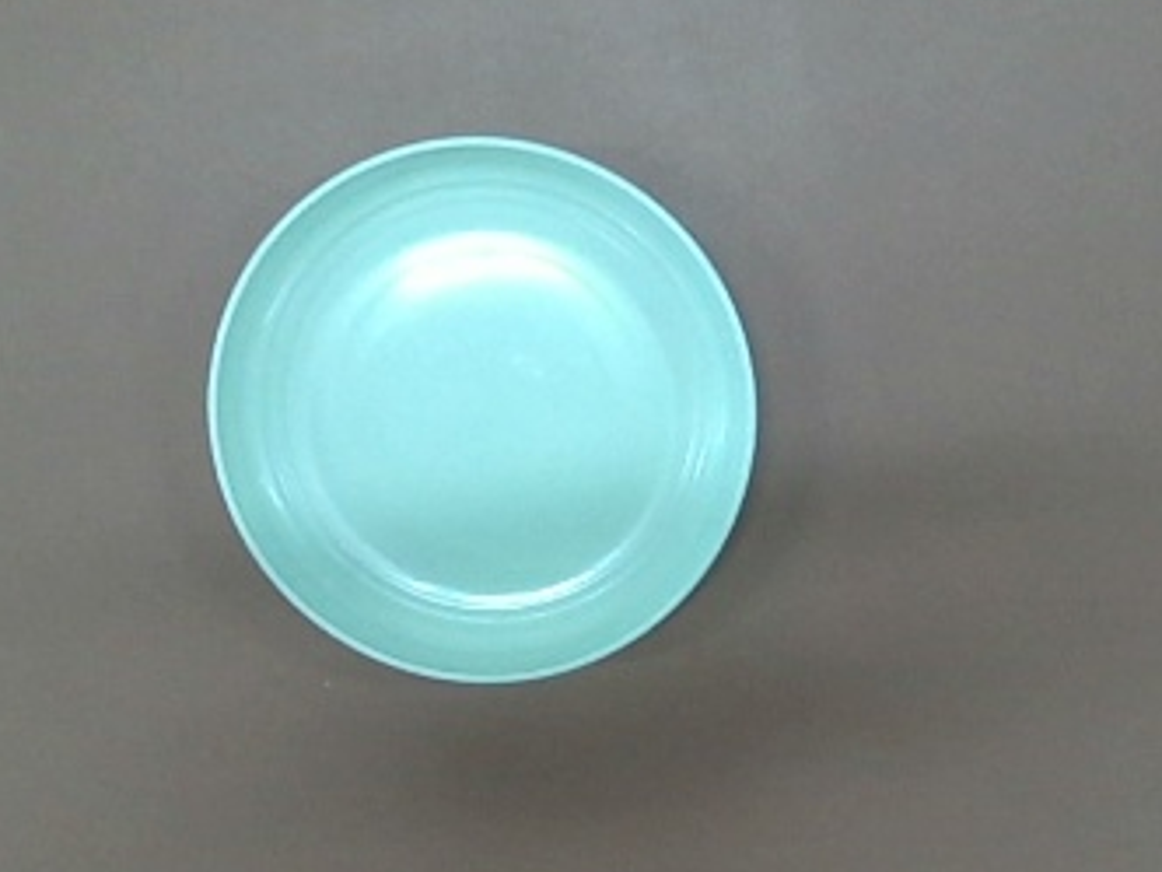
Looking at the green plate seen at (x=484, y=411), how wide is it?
19.9 centimetres

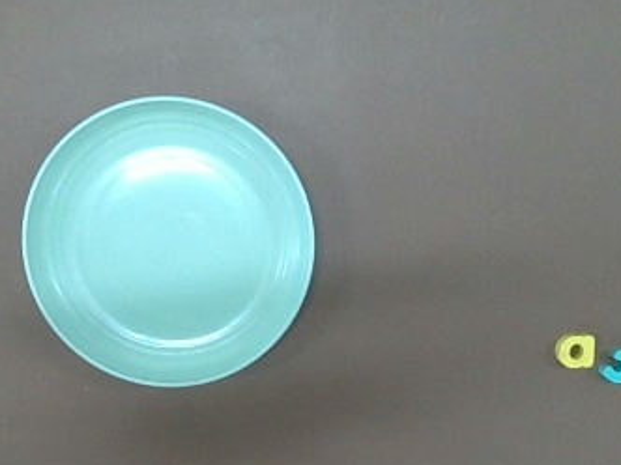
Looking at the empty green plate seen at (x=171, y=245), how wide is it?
19.9 centimetres

